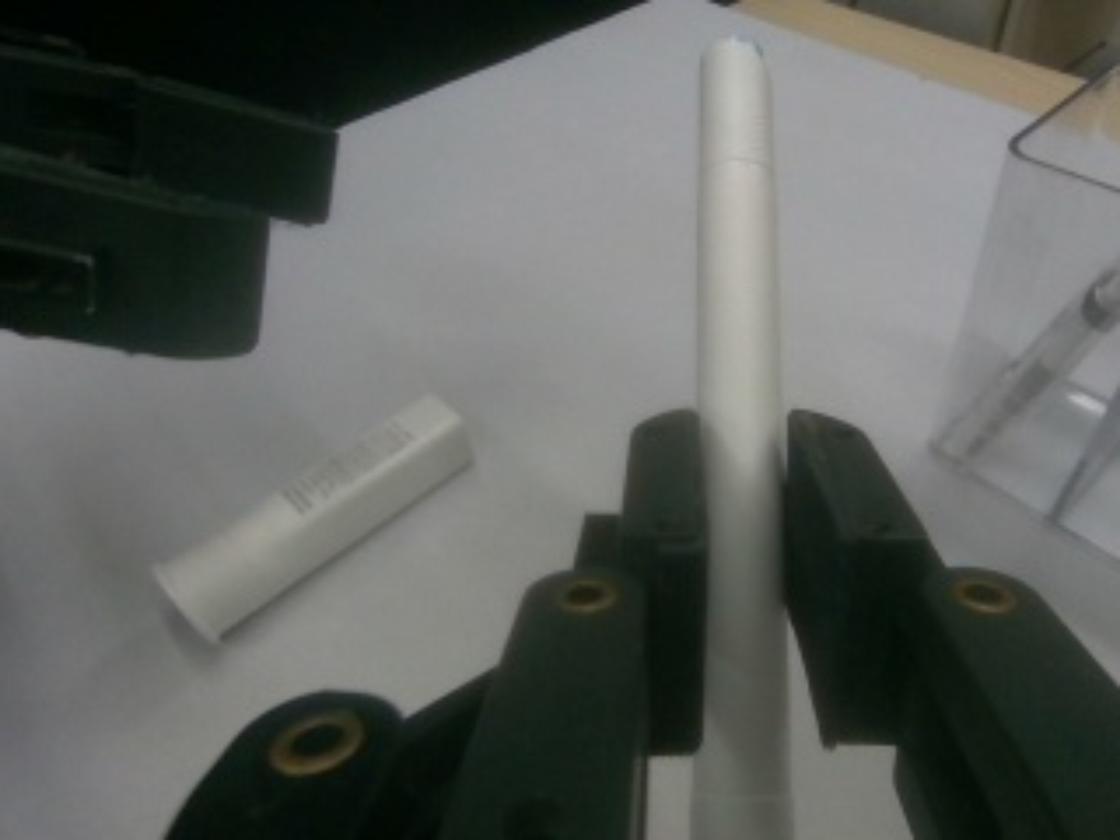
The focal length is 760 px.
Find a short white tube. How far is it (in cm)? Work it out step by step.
Pixel: (229, 575)
Opposite edges: (296, 481), (342, 547)
Size in pixels = sqrt((342 - 296)**2 + (547 - 481)**2) = 80 px
Physical size ~ 2.3 cm
Distance from the camera = focal length * physical size / size in pixels = 760 * 2.3 / 80 = 21.8 cm
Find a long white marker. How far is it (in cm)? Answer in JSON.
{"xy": [740, 796], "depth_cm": 8.2}
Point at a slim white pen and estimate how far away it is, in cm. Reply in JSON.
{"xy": [1034, 376], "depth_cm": 19.2}
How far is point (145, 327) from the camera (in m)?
0.11
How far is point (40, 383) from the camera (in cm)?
28.1
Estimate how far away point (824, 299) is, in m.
0.29
